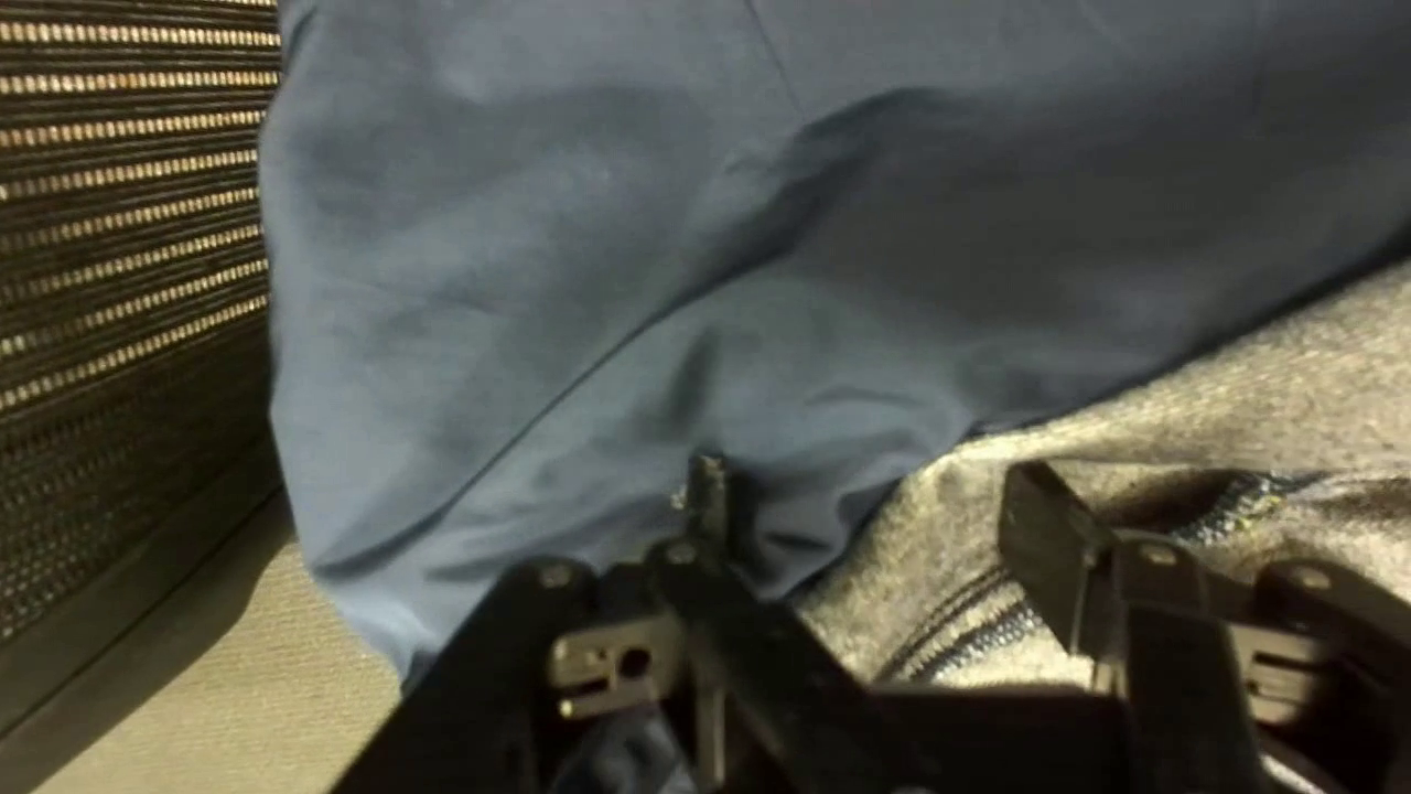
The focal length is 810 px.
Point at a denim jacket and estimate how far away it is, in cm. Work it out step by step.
Position in the image: (529, 242)
Edges: (272, 342), (1202, 342)
Span in the image = 1202 - 272 = 930 px
Physical span ≈ 17.1 cm
Distance from the camera = focal length * physical span / span in the image = 810 * 17.1 / 930 = 14.9 cm
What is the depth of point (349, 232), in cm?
15.7
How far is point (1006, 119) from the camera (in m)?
0.14
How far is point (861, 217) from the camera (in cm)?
14.6
